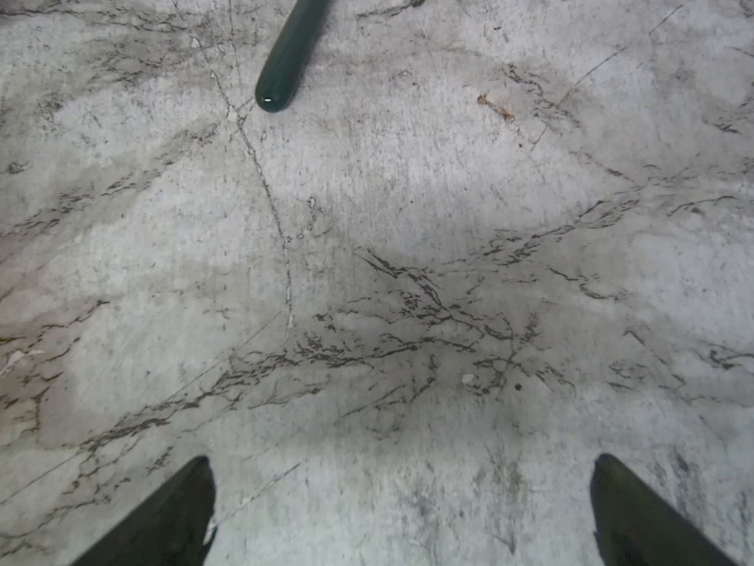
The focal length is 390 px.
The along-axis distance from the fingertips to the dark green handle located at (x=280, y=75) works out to 13 centimetres.
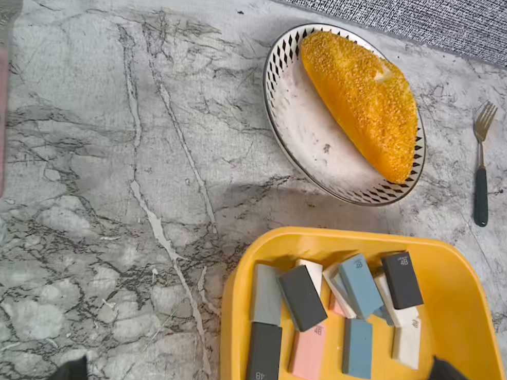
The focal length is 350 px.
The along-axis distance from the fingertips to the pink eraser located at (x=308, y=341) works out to 14 centimetres.
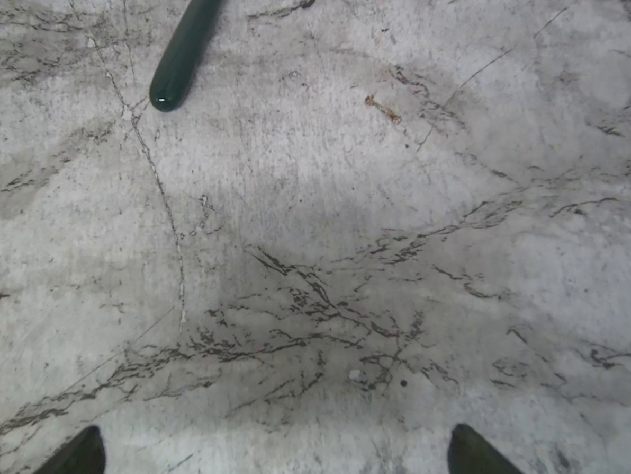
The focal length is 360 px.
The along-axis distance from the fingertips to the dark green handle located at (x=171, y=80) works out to 11 centimetres.
